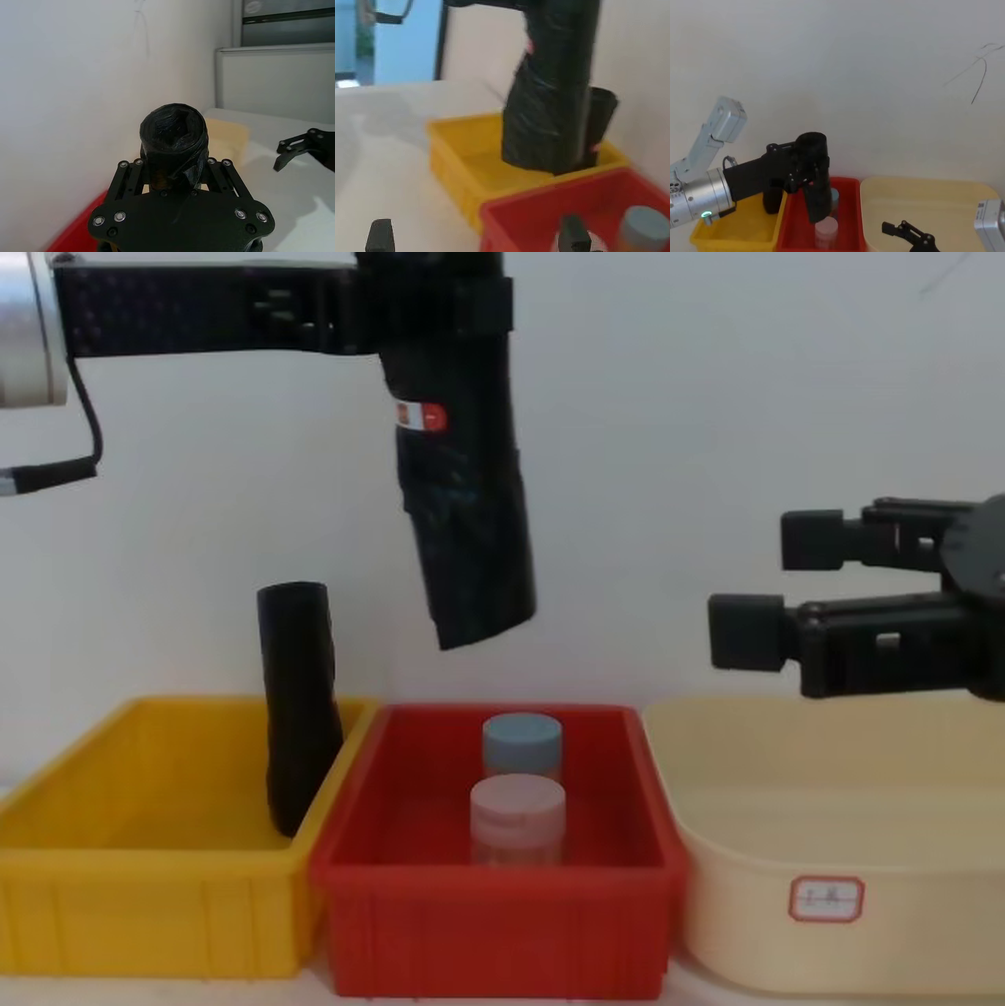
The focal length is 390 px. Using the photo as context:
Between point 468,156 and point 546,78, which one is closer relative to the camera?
point 546,78

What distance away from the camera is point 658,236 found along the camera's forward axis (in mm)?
414

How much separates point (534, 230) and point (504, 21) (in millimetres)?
466

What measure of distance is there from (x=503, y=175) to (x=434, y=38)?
2.024 feet

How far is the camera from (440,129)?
0.566 metres

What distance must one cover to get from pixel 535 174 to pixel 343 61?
6.997 ft

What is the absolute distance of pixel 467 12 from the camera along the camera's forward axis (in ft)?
3.071

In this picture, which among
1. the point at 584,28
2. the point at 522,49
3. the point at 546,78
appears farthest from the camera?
the point at 522,49

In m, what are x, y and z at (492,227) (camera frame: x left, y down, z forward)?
(0.011, 0.104, 0.397)

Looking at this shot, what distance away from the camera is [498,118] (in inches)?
24.49

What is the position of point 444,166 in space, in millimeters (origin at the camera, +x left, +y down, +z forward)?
(79, 55, 523)

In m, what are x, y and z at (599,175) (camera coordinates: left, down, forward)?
(-0.124, 0.065, 0.519)

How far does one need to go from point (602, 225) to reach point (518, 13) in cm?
43.2

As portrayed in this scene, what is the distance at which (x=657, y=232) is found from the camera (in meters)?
0.419

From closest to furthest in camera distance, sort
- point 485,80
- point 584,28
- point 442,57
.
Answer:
point 584,28, point 485,80, point 442,57

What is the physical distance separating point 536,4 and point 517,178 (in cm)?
37.7

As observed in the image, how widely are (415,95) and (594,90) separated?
0.371 metres

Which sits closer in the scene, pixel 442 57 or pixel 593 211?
pixel 593 211

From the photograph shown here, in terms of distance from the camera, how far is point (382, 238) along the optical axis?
0.510ft

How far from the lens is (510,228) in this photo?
0.462m

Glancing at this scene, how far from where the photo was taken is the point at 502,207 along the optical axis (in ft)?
1.430

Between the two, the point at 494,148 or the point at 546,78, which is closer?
the point at 546,78

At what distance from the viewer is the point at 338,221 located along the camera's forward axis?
45.5 cm
